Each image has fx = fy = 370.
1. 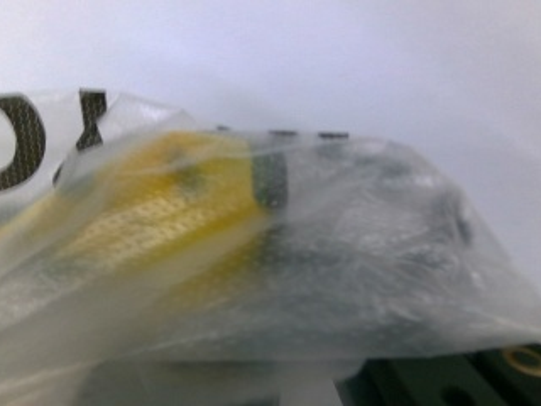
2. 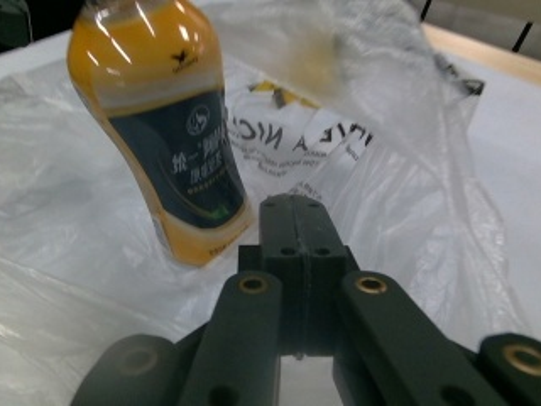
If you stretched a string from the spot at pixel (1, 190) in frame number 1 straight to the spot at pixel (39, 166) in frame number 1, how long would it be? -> 20 millimetres.
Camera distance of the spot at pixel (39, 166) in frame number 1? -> 146 millimetres.
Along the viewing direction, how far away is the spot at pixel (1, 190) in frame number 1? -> 146 millimetres.
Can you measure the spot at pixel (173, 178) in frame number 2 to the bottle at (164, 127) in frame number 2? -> 28 millimetres.
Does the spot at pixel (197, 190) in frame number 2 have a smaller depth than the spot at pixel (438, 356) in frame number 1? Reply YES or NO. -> NO.
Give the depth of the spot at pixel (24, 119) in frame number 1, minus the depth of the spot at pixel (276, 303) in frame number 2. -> 80 millimetres.
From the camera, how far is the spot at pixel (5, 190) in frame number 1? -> 146 millimetres.
